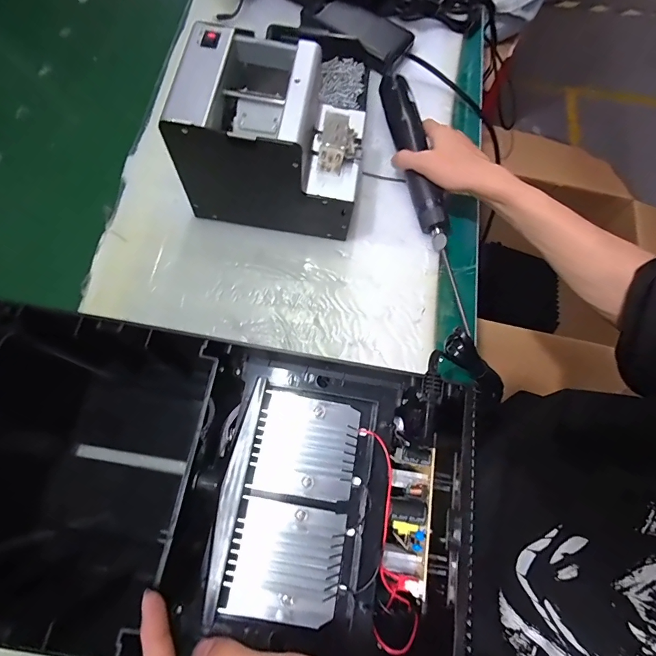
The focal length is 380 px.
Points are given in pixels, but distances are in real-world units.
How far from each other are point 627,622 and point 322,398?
218 millimetres

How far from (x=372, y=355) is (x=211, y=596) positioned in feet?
0.845

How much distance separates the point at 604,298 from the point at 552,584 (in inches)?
10.37

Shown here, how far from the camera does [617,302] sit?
1.225 ft

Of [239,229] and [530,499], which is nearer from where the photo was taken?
[530,499]

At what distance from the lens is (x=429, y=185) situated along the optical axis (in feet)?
1.456

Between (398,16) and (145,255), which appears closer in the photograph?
(145,255)

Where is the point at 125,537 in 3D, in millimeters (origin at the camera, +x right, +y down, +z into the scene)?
(-184, 190, 349)

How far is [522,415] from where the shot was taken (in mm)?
420

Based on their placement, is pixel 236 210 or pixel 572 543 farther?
pixel 236 210

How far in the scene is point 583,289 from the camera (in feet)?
1.286

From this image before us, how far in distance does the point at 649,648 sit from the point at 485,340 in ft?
2.054

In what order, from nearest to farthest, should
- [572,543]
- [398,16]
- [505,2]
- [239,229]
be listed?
[572,543], [239,229], [398,16], [505,2]

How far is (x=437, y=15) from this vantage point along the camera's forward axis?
565 millimetres

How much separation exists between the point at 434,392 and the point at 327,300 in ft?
0.635

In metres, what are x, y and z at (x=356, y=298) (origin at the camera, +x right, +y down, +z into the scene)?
(0.032, -0.033, 0.439)

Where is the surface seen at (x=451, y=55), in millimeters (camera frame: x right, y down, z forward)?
(189, -417, 589)

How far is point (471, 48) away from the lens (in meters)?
0.595

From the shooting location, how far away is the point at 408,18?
0.566 meters

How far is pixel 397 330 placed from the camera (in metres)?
0.430

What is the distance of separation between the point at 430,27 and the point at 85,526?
75.8 centimetres

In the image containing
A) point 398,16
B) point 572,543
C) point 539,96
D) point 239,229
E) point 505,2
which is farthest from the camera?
point 539,96

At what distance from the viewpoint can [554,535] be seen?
0.297m
